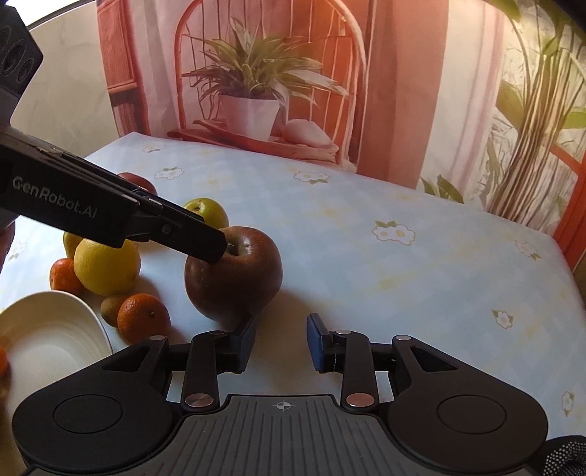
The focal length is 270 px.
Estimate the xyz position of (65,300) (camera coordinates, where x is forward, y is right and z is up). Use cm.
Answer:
(16.6, -17.3, -3.5)

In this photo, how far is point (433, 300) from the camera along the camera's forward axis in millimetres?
199

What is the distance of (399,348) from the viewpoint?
8.3 centimetres

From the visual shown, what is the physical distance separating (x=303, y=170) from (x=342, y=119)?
0.441 feet

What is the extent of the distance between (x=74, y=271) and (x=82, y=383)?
0.582ft

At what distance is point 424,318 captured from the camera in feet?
0.617

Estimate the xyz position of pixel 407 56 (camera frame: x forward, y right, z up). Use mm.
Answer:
(283, 181, 287)

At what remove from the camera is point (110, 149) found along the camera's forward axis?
0.472 meters

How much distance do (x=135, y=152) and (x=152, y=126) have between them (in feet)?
0.735

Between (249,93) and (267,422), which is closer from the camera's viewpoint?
(267,422)

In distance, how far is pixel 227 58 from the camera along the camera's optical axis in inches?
15.89

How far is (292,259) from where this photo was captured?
0.236m

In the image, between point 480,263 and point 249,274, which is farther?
point 480,263

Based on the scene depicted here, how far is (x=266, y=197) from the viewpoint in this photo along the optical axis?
0.305m

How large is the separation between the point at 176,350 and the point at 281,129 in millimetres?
453

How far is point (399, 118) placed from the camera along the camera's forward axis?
359 millimetres

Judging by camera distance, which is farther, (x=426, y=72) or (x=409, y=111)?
(x=409, y=111)
